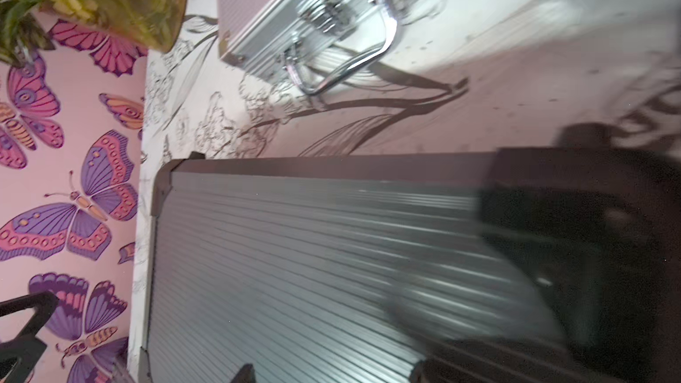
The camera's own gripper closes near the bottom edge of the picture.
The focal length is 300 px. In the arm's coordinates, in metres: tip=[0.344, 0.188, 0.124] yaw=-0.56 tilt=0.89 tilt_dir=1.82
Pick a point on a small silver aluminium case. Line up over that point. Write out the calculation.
Small silver aluminium case: pixel (292, 0)
Spot straight below the gripper: (370, 364)
Error right in the picture ≈ -0.092 m
Error up in the picture ≈ 0.207 m
Picture right, in the arm's axes = (cos(yaw), sin(yaw)) = (cos(-0.56), sin(-0.56)) = (0.847, -0.531)
Picture up, in the arm's axes = (-sin(yaw), cos(yaw)) = (0.531, 0.847)
Move = error right × picture right + error up × picture up = -0.092 × (0.847, -0.531) + 0.207 × (0.531, 0.847) = (0.032, 0.224) m
Goal = tip + move = (0.344, 0.188) + (0.032, 0.224) = (0.376, 0.412) m
Distance to move = √(0.032² + 0.224²) = 0.226 m
Lined up before the move (within 0.02 m)? 0.226 ≥ 0.02, so no
